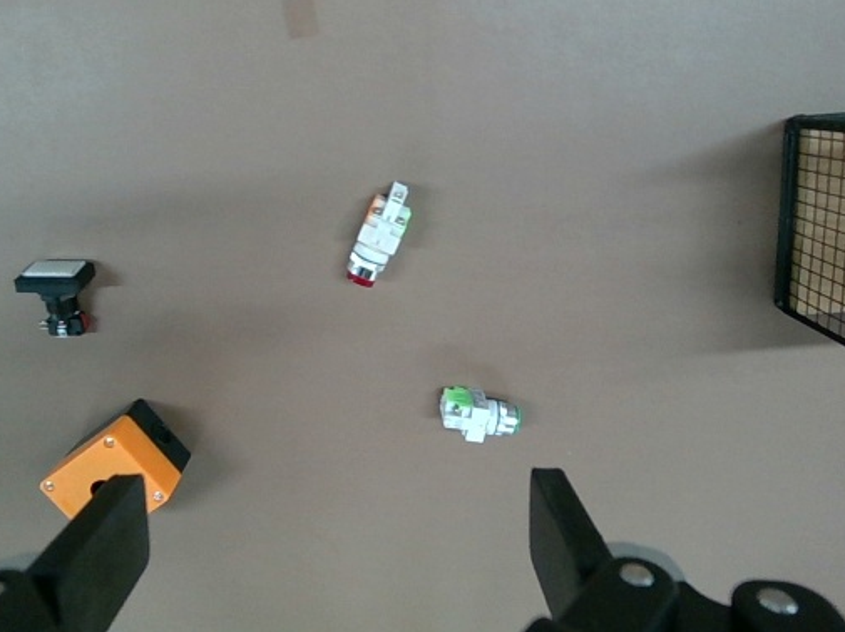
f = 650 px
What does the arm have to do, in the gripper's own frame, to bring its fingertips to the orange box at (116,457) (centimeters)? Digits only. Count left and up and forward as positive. 19.7, -13.4, 32.3
